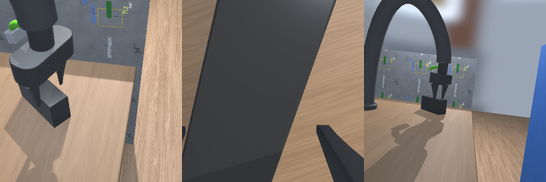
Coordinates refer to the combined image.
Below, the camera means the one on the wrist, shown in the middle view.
How far from the camera would you say the block seen at (x=255, y=68) is in cm? Number only. 9.7
Determine whether the surface at (x=325, y=79) is positioned at a distance of less than 8 cm from the camera. Answer yes or no. No
Report the depth value at the surface at (x=276, y=171). Give it in cm. Number only. 19.5
